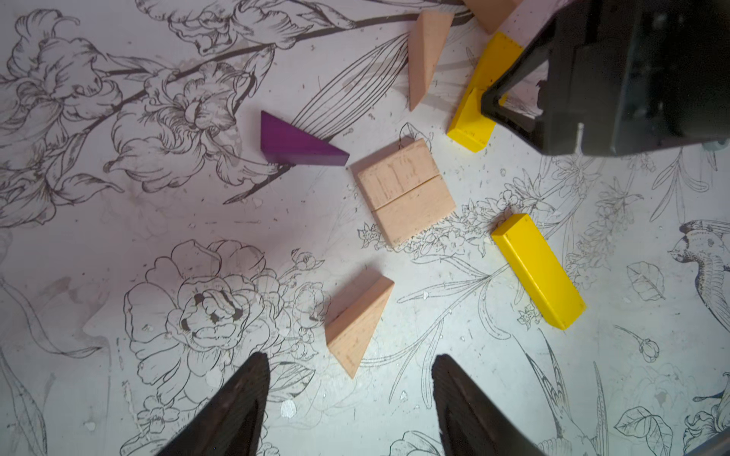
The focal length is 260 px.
**Question:** Need depth of the spot at pixel (x=225, y=67) from the camera. Answer in a sentence.
**Answer:** The camera is 192 mm from the spot at pixel (x=225, y=67).

**Question:** Please compute the straight-line distance between the spot at pixel (x=656, y=426) and the spot at pixel (x=459, y=135). Answer in a sentence.
**Answer:** It's about 310 mm.

**Question:** What's the 3D distance the spot at pixel (x=345, y=331) to the spot at pixel (x=75, y=222)? Tell me briefly.
**Answer:** 194 mm

